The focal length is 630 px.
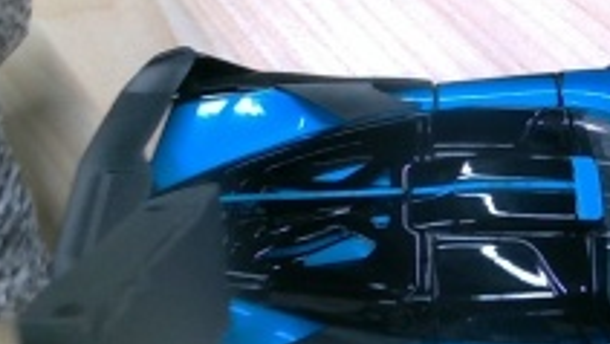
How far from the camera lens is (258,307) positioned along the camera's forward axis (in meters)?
0.108

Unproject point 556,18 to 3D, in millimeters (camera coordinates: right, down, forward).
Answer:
(65, -40, 154)

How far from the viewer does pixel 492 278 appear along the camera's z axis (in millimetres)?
95

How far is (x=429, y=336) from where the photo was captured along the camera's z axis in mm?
98

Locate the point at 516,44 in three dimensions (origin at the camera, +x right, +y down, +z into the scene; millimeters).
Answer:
(53, -32, 153)

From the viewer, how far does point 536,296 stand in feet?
0.306

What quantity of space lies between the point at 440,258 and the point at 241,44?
9.8cm

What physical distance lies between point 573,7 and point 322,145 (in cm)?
8.5

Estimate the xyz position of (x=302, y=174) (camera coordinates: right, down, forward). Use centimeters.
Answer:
(0.0, 0.1, 11.4)

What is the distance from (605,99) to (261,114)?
0.218 ft

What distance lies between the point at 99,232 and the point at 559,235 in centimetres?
7.7

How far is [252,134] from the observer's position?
0.125 meters

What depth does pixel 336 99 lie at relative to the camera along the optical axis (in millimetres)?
122

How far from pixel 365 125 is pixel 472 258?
0.110 ft

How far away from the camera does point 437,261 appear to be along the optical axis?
98 millimetres

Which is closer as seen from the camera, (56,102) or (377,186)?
(377,186)

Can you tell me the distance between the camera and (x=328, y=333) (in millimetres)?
103

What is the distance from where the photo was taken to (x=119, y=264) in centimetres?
7.4

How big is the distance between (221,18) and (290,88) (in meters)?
0.064

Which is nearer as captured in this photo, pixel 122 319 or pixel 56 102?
pixel 122 319

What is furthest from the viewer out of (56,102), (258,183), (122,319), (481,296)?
(56,102)

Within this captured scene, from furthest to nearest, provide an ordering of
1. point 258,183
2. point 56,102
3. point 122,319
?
point 56,102 > point 258,183 > point 122,319

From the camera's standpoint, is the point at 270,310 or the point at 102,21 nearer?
the point at 270,310
